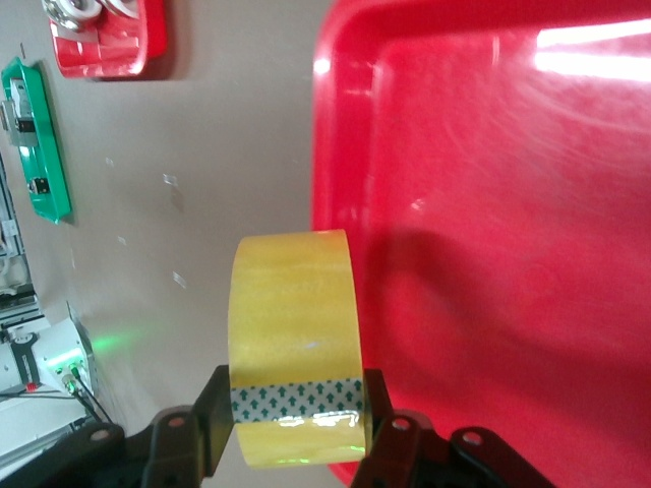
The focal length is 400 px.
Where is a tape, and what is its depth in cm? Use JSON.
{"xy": [297, 386], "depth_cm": 13.6}
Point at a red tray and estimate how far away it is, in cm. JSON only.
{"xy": [482, 153], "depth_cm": 19.7}
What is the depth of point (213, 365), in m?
0.492
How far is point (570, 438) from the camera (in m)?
0.198
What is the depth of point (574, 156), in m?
0.170
